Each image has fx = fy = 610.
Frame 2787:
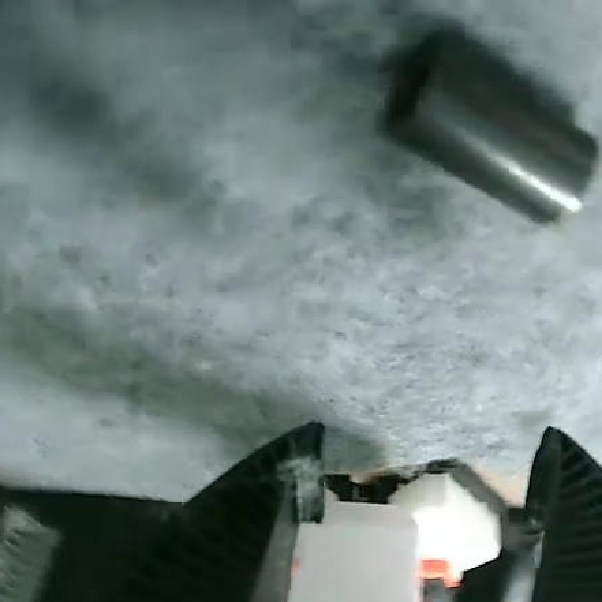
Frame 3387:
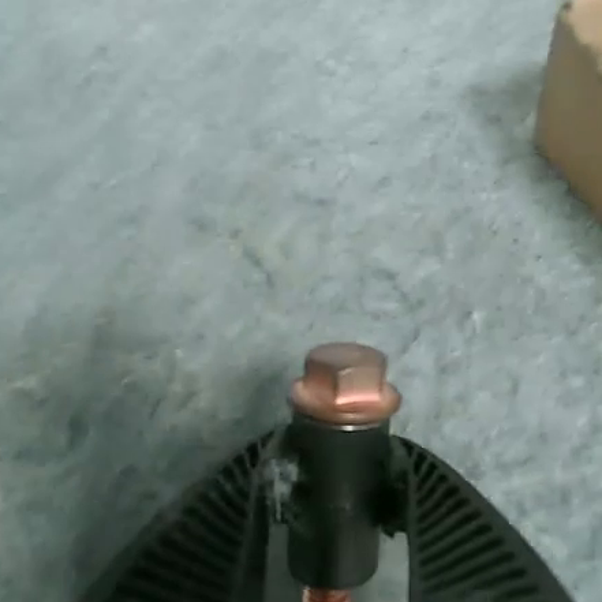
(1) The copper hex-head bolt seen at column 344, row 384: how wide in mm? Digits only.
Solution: 17
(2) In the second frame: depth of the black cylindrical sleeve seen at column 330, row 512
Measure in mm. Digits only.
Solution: 107
